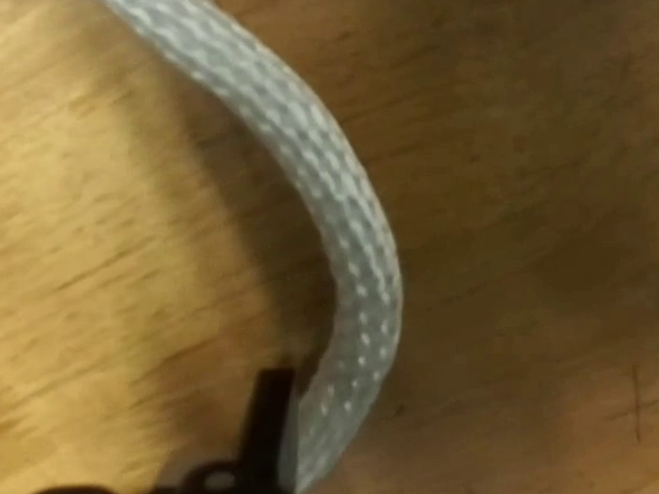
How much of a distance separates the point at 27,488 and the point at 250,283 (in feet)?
0.211

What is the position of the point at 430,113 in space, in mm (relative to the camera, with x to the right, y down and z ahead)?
(20, -26, 159)

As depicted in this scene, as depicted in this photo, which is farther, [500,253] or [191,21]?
[500,253]

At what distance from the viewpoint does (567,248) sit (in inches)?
6.65

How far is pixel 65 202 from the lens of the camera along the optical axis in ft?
0.515

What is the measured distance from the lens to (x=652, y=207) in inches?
6.63

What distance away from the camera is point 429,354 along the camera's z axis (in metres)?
0.172

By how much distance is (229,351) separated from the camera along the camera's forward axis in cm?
16.8

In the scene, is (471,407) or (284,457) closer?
(284,457)

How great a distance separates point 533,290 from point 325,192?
2.04 inches

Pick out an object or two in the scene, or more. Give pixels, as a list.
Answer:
- white rope (360, 239)

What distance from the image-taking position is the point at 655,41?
0.159m

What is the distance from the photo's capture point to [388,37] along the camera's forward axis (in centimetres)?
15.5

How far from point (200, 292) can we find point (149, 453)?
3.7cm

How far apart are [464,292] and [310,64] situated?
5.6cm

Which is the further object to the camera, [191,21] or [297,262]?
[297,262]

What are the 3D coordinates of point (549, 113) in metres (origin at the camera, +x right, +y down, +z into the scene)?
(0.043, -0.026, 0.161)

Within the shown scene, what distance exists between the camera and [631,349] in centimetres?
17.7
